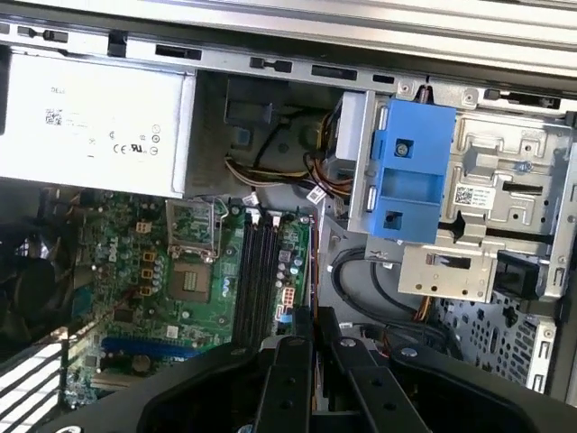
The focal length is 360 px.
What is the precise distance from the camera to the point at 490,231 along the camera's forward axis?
0.733 feet

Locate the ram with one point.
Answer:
[312,261]

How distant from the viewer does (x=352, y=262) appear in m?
0.388

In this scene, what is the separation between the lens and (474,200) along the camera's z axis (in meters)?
0.222

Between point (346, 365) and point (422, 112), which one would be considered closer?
point (346, 365)

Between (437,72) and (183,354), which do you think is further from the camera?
(183,354)

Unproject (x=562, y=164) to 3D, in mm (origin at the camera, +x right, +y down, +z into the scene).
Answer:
(171, -35, 220)

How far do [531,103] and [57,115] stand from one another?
0.290 m

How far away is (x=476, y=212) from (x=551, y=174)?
0.171ft

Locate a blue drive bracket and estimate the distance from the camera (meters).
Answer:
(410, 171), 0.212 meters

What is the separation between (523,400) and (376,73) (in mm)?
180

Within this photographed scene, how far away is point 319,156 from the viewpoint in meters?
0.302

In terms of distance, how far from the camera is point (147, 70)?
217mm

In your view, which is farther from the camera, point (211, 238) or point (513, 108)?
point (211, 238)

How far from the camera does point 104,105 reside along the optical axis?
219mm

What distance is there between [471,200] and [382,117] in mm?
77

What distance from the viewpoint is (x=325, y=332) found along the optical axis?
0.138 m

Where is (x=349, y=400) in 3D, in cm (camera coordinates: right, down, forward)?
(1.6, 4.7, 9.2)

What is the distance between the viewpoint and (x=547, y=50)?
0.200 m
